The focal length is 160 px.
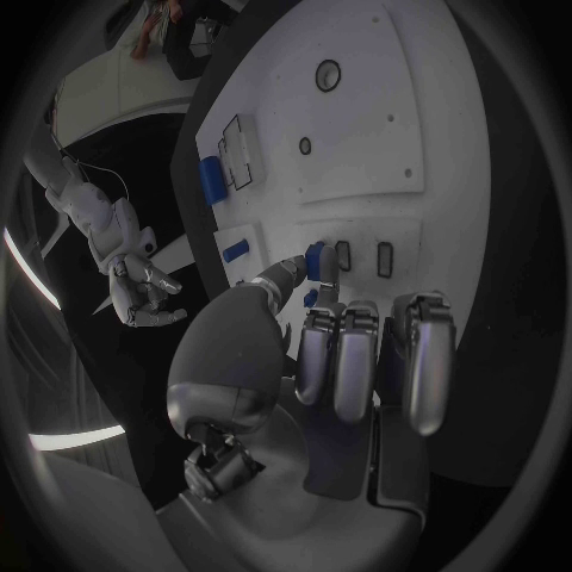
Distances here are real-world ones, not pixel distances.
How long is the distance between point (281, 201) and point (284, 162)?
36 millimetres

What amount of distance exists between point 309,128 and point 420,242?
4.44 inches

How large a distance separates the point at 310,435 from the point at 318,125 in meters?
0.163

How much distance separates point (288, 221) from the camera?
0.176 meters

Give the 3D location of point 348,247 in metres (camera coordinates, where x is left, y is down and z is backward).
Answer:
(-0.050, -0.027, -0.130)

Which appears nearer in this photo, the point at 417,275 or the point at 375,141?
the point at 375,141

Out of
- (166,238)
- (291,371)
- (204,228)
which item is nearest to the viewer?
(291,371)

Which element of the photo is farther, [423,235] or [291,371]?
[291,371]

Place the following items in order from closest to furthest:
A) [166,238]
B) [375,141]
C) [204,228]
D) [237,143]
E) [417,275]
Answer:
1. [375,141]
2. [417,275]
3. [237,143]
4. [204,228]
5. [166,238]

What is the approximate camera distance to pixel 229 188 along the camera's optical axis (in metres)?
0.230

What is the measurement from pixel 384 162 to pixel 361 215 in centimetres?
4.0

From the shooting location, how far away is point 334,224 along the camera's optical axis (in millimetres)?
132

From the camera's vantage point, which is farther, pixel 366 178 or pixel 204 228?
pixel 204 228

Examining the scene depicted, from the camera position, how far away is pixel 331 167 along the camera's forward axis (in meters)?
0.112

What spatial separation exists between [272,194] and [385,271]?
13.7 cm

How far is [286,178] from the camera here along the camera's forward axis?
153 millimetres

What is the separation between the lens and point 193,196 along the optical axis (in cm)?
37.1

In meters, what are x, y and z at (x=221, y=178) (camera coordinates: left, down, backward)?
(0.107, -0.137, -0.220)

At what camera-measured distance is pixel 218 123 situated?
18.6 centimetres

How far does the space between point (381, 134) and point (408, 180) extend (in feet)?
0.098

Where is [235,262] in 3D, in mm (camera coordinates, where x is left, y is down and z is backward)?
(98, -36, -282)

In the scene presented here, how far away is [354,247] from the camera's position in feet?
0.418

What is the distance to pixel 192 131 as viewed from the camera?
0.264 metres
